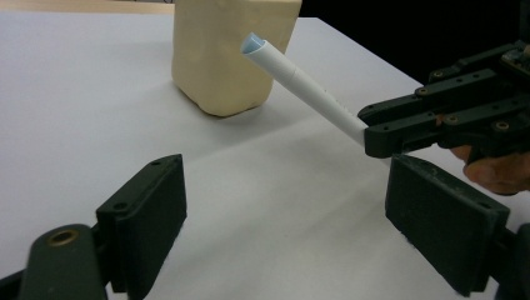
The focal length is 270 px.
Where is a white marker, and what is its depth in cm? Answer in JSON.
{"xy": [258, 50], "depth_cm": 13.1}
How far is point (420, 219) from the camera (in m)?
0.082
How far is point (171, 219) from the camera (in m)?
0.082
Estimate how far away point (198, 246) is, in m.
0.169
